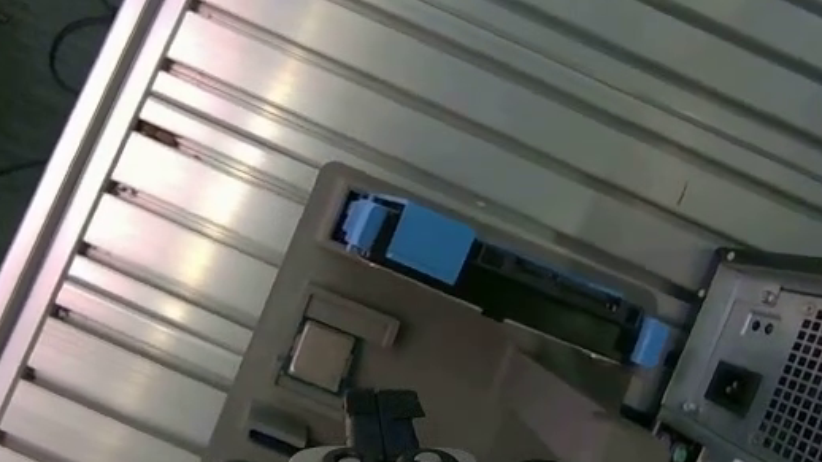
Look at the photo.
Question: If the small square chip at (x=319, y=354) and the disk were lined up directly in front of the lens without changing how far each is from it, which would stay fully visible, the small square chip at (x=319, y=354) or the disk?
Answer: the disk

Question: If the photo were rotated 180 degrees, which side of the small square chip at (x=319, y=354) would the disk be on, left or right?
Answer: left

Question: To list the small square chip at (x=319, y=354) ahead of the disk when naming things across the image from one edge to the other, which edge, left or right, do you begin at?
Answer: left

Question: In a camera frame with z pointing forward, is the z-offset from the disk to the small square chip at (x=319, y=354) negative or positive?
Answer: positive

